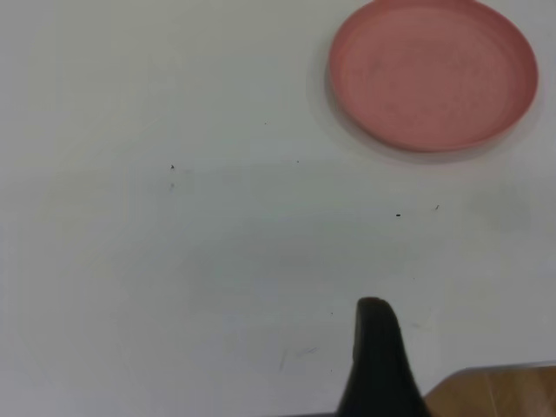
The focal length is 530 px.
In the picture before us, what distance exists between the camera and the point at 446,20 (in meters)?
0.542

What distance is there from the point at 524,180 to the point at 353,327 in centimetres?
20.2

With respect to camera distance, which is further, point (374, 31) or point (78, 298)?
point (374, 31)

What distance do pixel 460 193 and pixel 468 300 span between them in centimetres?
9.7

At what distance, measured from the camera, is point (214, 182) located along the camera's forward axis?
479 millimetres

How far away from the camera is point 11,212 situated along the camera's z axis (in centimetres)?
47.4

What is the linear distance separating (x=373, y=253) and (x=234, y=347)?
13.6 centimetres

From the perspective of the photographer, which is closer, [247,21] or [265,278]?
[265,278]

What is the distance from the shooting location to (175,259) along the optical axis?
446 mm

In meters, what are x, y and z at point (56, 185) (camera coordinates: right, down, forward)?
(-0.206, -0.026, 0.485)

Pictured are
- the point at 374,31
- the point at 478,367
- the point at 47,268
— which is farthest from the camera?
the point at 374,31

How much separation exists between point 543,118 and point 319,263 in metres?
0.254

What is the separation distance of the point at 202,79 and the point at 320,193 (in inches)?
6.82

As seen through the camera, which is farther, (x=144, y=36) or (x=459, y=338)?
(x=144, y=36)

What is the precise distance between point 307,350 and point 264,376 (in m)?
0.037

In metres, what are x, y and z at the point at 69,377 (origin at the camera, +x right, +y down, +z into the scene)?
(-0.161, 0.123, 0.406)

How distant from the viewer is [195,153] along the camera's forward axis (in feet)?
1.621

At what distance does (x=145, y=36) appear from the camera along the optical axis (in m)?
0.561

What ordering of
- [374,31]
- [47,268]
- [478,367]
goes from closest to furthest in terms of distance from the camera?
[478,367] → [47,268] → [374,31]

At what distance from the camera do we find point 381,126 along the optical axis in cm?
49.4

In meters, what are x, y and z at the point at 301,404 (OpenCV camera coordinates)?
(0.012, 0.139, 0.390)

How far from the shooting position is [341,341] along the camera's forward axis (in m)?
0.409

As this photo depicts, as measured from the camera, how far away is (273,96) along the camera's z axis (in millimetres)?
519
